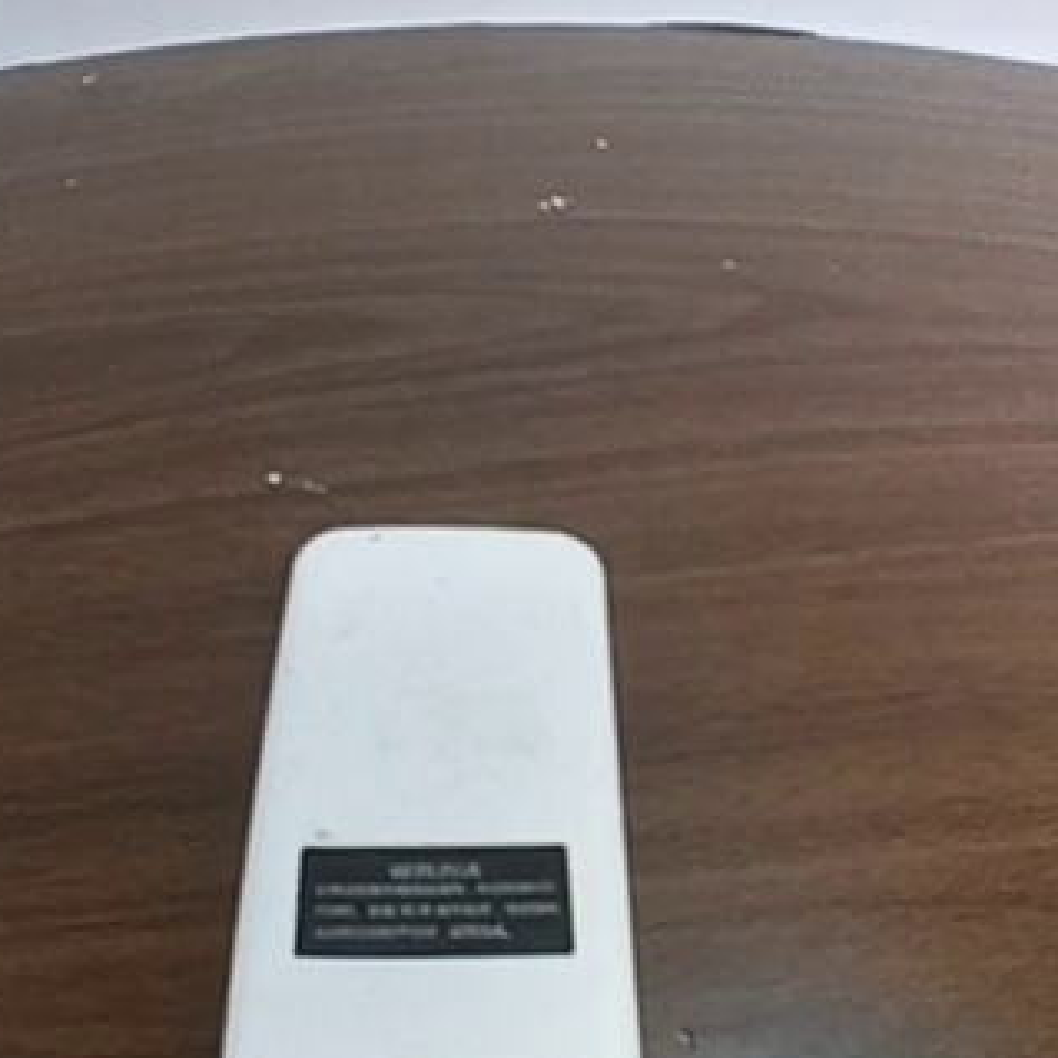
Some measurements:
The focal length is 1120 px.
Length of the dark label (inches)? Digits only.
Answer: 1.4
